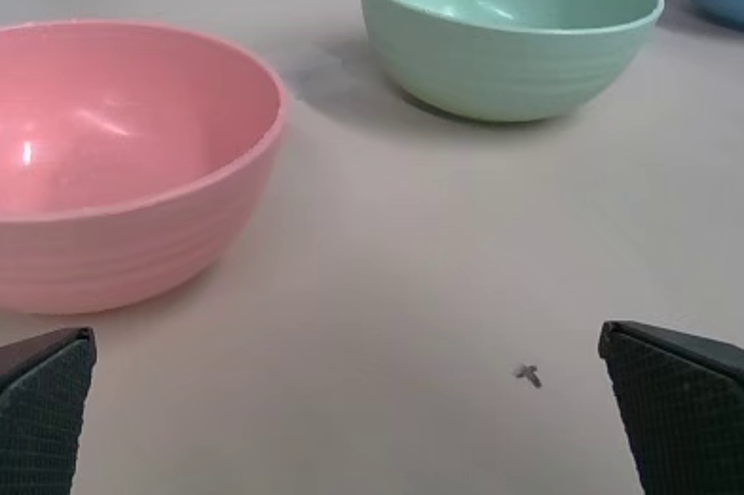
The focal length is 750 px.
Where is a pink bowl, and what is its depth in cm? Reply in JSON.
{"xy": [50, 167], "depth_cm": 28.8}
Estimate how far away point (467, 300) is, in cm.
24.1
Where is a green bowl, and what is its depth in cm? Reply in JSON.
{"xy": [581, 12], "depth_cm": 36.3}
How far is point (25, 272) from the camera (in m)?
0.193
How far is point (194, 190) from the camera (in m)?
0.191
